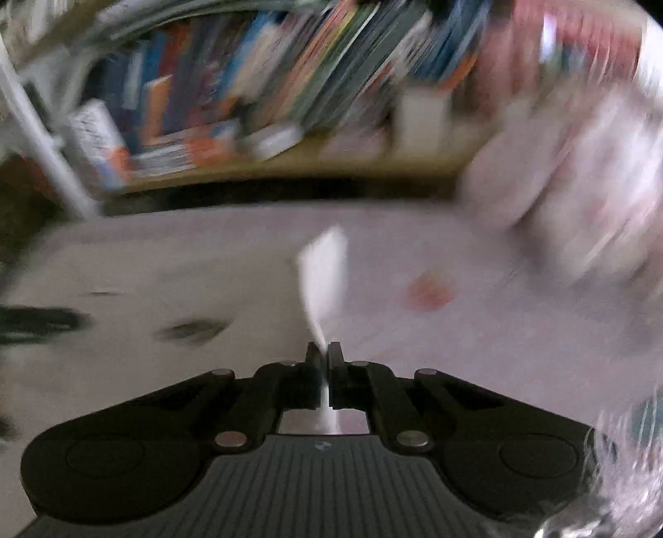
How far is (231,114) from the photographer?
0.353 m

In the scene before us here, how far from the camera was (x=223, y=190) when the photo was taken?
1.292 feet

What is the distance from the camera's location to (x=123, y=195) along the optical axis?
0.392 m

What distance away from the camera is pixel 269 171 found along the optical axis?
1.132ft

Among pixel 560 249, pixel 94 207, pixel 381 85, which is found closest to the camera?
pixel 560 249

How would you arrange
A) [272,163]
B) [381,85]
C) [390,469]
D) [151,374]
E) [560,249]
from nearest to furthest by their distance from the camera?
[390,469] < [560,249] < [151,374] < [381,85] < [272,163]

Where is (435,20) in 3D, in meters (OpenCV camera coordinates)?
(0.120, -0.267, 0.225)

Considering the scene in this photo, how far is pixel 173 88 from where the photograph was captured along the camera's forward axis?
0.315 meters

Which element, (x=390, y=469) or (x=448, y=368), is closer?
(x=390, y=469)

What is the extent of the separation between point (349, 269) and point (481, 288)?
12.6 centimetres

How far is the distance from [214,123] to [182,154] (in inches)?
2.44

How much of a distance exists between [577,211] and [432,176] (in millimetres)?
161

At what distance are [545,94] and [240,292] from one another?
1.205 feet

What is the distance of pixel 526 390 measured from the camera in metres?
0.193

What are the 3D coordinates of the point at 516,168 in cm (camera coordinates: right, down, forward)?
(17.2, -9.4, 22.0)

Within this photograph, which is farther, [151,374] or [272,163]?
[272,163]

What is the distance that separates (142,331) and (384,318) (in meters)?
0.233

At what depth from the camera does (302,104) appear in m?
0.327

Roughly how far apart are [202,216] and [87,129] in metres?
0.247

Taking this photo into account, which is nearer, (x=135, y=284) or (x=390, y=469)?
(x=390, y=469)

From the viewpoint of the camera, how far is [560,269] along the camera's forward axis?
0.688 ft

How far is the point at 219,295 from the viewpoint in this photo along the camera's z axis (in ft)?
0.934

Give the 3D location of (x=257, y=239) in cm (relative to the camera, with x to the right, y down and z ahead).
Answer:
(-6.7, -3.8, 32.2)
